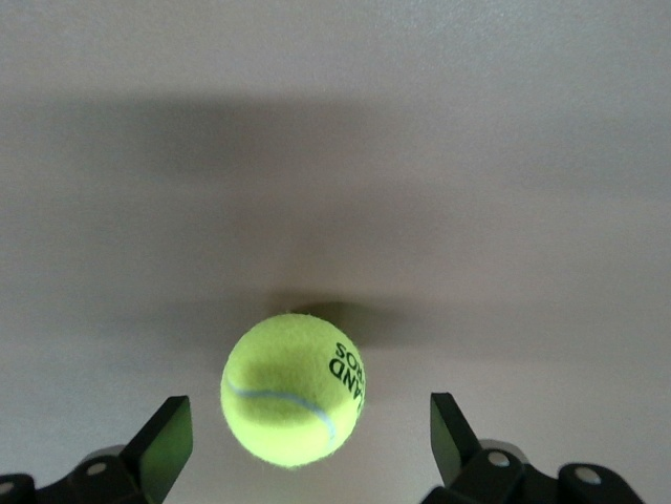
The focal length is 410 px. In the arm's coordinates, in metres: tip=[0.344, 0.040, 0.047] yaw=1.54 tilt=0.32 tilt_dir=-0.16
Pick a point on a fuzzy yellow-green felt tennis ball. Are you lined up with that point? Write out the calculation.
Fuzzy yellow-green felt tennis ball: pixel (291, 390)
Where the gripper would land: (311, 401)
Error right in the picture ~ -0.006 m
Error up in the picture ~ 0.009 m
Picture right, in the arm's axes = (cos(yaw), sin(yaw)) = (cos(1.54), sin(1.54)) = (0.031, 1.000)
Picture up, in the arm's axes = (-sin(yaw), cos(yaw)) = (-1.000, 0.031)
Move = error right * picture right + error up * picture up = -0.006 * (0.031, 1.000) + 0.009 * (-1.000, 0.031) = (-0.009, -0.006) m
Target = tip + move = (0.344, 0.040) + (-0.009, -0.006) = (0.335, 0.034) m
Length of the move = sqrt((-0.009)**2 + (-0.006)**2) = 0.011 m
Lined up (within 0.02 m)? 0.011 < 0.02, so yes
